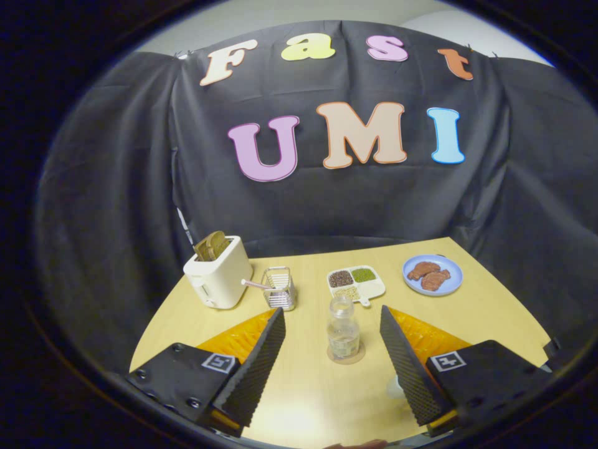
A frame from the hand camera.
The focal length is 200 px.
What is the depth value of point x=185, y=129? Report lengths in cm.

73 centimeters

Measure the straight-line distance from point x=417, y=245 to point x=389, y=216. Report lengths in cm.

19 centimeters

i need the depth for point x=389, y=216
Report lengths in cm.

80 centimeters

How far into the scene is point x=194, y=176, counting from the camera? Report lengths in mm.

811 millimeters

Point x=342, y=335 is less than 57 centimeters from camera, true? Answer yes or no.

yes

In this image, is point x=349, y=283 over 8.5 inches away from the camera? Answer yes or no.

yes

